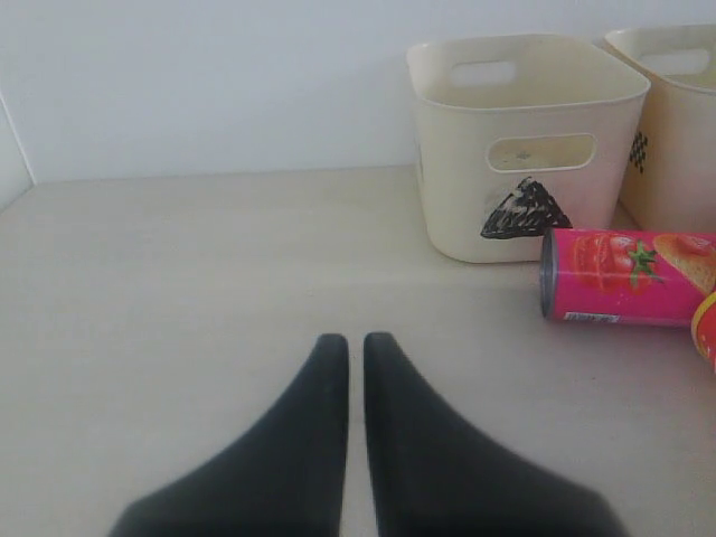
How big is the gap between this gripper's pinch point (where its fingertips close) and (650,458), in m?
0.27

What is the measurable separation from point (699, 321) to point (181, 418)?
33.3 cm

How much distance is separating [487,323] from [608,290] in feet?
0.30

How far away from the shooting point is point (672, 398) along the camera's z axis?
0.35 m

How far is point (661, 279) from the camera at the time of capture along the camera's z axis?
0.35 meters

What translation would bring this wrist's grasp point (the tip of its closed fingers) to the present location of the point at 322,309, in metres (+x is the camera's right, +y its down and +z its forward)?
(-0.029, 0.022, 0.328)

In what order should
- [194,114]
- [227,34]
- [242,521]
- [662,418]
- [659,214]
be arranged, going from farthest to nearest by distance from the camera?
[194,114], [227,34], [659,214], [662,418], [242,521]

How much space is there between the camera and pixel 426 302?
44.7 centimetres

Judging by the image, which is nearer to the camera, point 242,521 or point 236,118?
point 242,521

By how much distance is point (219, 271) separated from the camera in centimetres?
50.8

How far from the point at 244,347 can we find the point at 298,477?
36.3cm

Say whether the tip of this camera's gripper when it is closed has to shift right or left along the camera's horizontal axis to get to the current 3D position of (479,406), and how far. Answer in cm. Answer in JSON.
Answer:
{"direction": "right", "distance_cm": 7.7}

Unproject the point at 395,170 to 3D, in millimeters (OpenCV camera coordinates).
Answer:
(49, -91, 684)

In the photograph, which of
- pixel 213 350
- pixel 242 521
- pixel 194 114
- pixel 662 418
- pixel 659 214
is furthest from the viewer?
pixel 194 114

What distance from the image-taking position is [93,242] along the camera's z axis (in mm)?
573

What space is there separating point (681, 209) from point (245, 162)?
19.06 inches

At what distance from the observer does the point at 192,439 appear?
1.125 ft

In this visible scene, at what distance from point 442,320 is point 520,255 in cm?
10.4

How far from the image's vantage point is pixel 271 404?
1.188 feet

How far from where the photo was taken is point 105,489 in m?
0.32

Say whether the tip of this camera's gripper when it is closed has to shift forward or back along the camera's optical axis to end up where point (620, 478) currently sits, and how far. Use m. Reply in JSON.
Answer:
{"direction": "forward", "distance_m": 0.182}

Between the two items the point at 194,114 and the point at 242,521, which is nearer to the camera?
the point at 242,521

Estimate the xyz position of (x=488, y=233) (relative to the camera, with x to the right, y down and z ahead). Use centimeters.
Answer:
(11.2, -0.9, 46.4)

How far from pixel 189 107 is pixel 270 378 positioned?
16.17 inches

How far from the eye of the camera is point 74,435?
35.1 cm

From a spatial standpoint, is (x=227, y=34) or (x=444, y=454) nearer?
(x=444, y=454)

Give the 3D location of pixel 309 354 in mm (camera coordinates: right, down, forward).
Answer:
(-34, 81, 402)
